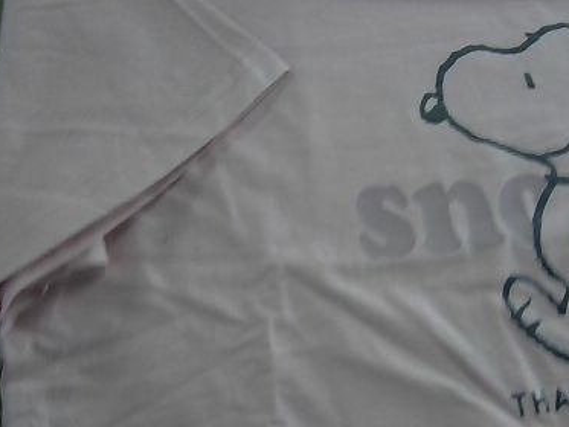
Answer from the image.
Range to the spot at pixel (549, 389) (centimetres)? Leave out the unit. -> 29.4
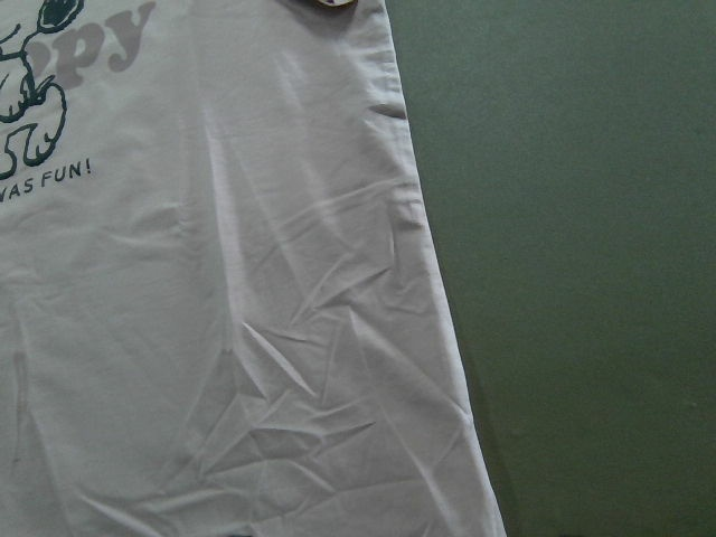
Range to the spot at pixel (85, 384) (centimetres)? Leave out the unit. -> 27.2
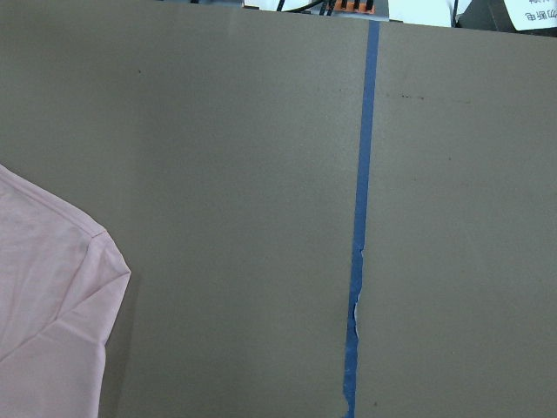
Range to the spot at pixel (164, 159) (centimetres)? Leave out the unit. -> 36.0
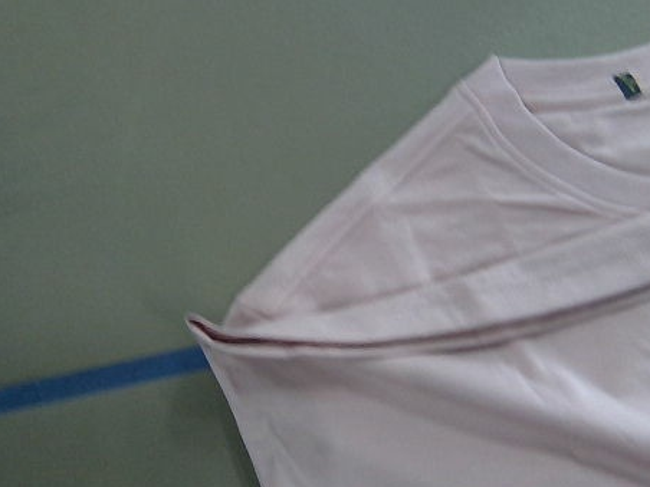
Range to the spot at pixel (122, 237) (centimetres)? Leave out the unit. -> 27.0
